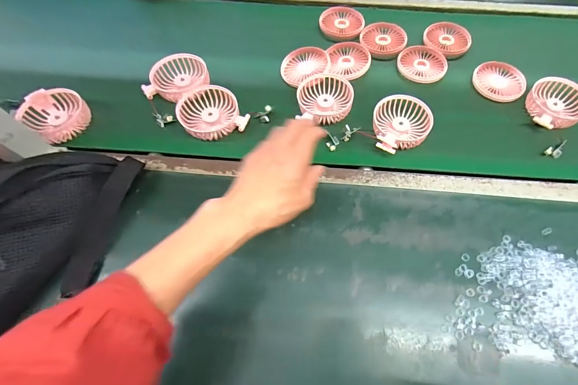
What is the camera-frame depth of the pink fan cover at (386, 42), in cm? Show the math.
Edge pixels: (359, 40), (407, 40)
Real size across the view ≈ 9.2 cm
Size in pixels = 407 − 359 = 48 px
Focal length ≈ 300 px
Depth = focal length × real size ÷ size in pixels = 300 × 9.2 ÷ 48 = 57.5 cm
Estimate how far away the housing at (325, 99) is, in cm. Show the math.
Edge pixels: (296, 96), (354, 96)
Real size across the view ≈ 9.4 cm
Size in pixels = 354 − 296 = 58 px
Depth = focal length × real size ÷ size in pixels = 300 × 9.4 ÷ 58 = 48.6 cm
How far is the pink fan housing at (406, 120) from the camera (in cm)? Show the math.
Edge pixels: (372, 123), (433, 123)
Real size across the view ≈ 9.5 cm
Size in pixels = 433 − 372 = 61 px
Depth = focal length × real size ÷ size in pixels = 300 × 9.5 ÷ 61 = 46.7 cm
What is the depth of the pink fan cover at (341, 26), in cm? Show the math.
Edge pixels: (318, 24), (365, 24)
Real size across the view ≈ 9.3 cm
Size in pixels = 365 − 318 = 47 px
Depth = focal length × real size ÷ size in pixels = 300 × 9.3 ÷ 47 = 59.4 cm
